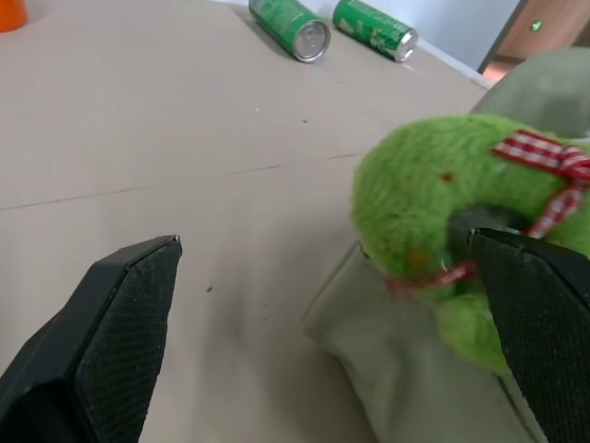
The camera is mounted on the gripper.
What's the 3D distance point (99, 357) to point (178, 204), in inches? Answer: around 7.5 inches
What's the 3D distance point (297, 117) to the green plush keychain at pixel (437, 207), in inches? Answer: around 11.6 inches
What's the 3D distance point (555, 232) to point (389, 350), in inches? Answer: around 3.0 inches
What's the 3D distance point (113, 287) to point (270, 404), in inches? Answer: around 4.8 inches
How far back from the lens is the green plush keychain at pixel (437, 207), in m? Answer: around 0.109 metres
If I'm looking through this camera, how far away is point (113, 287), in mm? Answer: around 70 millimetres
